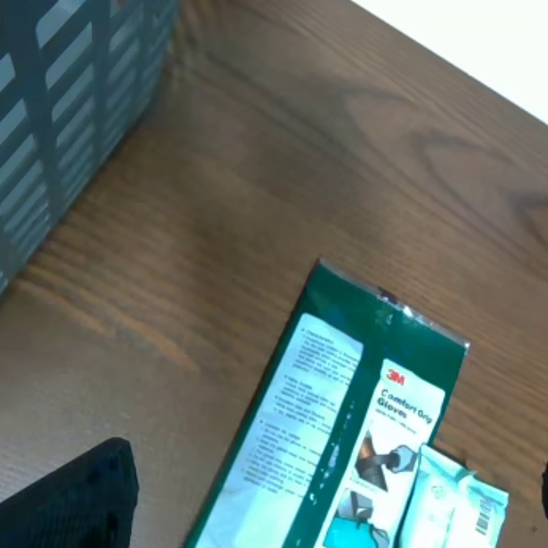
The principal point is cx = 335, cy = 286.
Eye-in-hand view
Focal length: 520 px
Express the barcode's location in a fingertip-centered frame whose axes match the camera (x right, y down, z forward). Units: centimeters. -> (11.2, 12.6, 28.5)
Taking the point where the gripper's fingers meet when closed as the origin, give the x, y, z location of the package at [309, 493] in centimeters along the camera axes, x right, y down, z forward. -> (-1.6, 10.2, 24.0)
